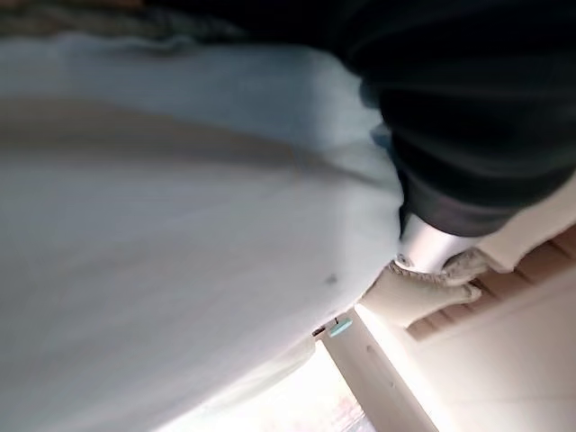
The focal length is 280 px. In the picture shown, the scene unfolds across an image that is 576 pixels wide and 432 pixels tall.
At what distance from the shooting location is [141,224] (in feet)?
0.30

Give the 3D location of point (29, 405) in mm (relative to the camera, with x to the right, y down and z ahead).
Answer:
(-85, 56, 89)

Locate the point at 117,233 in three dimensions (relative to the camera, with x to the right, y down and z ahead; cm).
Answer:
(-5.7, 0.0, 9.1)

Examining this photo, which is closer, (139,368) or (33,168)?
(33,168)

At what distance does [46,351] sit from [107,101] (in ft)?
0.27

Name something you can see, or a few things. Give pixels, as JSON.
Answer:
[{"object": "dark cover", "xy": [468, 108]}]

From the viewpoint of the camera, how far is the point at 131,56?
0.255 feet

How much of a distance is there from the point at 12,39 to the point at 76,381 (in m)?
0.10

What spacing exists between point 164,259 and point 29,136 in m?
0.05

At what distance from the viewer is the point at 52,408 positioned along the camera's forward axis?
9.4 centimetres

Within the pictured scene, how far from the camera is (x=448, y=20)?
0.237 ft

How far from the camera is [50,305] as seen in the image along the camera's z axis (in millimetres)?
88

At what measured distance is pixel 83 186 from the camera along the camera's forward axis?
3.20 inches

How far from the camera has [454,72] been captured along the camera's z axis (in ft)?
0.26

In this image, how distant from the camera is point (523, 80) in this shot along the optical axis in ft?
0.23

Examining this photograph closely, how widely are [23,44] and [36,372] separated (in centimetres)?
9.4
